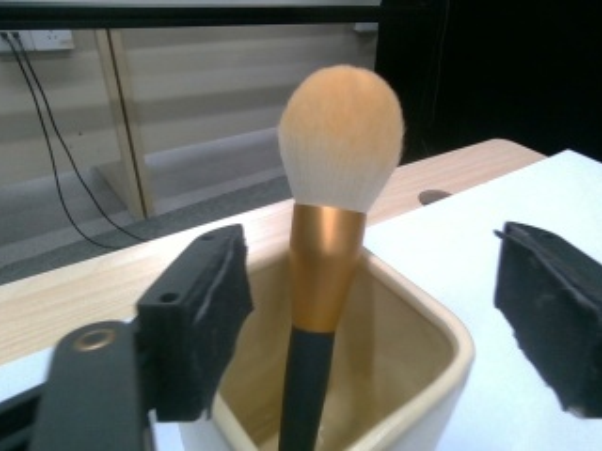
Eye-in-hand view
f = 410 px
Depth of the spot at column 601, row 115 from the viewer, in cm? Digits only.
91.0

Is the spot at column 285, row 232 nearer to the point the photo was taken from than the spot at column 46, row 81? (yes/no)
Yes.

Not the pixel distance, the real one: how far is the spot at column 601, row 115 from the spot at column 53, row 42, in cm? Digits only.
135.5

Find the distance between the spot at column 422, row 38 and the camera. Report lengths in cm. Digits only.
124.5

